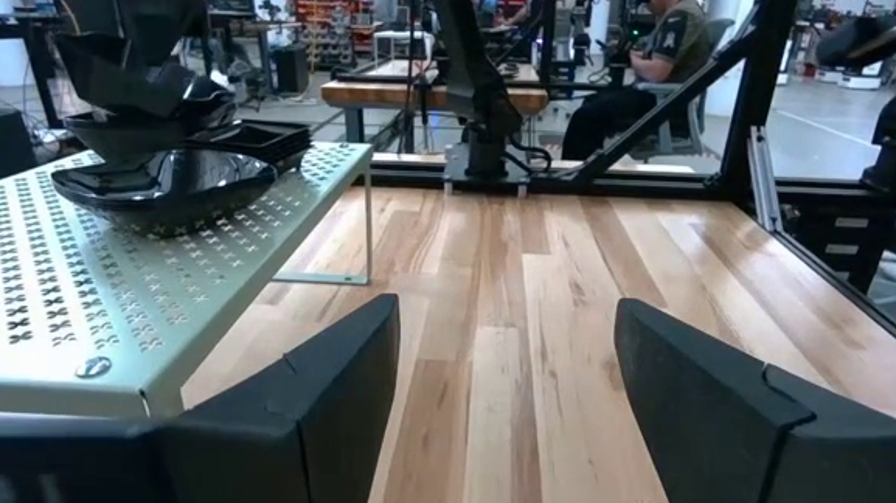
Should the end effector go left or right so it's aligned with the stand seen at <65, 309>? Left.
Tell me the distance from the camera to the stand seen at <65, 309>. It's about 19.5 cm away.
